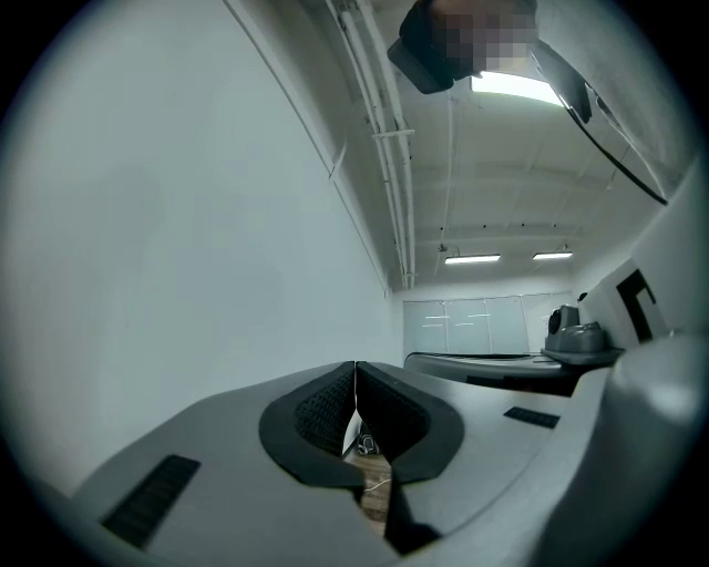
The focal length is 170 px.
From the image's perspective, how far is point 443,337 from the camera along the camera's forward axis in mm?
3679

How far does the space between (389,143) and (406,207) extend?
901 mm

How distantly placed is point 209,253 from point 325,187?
0.869 meters

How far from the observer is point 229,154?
37.6cm

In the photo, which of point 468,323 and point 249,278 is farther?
point 468,323

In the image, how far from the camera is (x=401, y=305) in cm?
417.3

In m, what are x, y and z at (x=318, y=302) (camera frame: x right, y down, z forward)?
(-0.202, 0.116, 0.924)

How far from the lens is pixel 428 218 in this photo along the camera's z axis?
10.747ft

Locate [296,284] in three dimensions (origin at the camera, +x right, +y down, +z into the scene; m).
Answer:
(-0.266, 0.008, 0.742)

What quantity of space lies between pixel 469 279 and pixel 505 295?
45.19 inches

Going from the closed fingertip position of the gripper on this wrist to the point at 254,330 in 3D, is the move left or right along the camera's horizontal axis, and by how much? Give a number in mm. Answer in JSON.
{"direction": "left", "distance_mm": 346}

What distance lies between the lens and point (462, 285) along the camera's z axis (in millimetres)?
4000

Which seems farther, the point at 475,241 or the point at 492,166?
the point at 475,241

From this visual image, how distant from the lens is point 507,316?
135.38 inches

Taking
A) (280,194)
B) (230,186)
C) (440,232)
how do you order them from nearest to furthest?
(230,186), (280,194), (440,232)

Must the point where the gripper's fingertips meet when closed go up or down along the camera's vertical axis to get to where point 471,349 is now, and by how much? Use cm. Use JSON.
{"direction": "down", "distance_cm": 157.1}

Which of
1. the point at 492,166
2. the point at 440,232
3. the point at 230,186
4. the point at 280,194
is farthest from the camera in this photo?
the point at 440,232

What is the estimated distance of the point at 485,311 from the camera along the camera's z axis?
3632 millimetres

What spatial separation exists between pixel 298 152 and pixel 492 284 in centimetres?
514.6

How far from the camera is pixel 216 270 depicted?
0.386 meters

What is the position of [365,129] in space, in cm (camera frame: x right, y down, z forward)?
(13.4, -195.9, 168.8)

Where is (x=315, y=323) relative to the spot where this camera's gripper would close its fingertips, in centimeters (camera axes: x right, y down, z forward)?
(-22.1, 17.2, 77.0)

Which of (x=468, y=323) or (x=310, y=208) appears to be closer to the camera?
(x=310, y=208)

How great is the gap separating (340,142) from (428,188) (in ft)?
6.632

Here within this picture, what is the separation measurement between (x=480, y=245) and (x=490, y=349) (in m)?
2.648

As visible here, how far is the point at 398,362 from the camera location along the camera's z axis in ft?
11.869

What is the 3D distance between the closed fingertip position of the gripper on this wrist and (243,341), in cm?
51.9
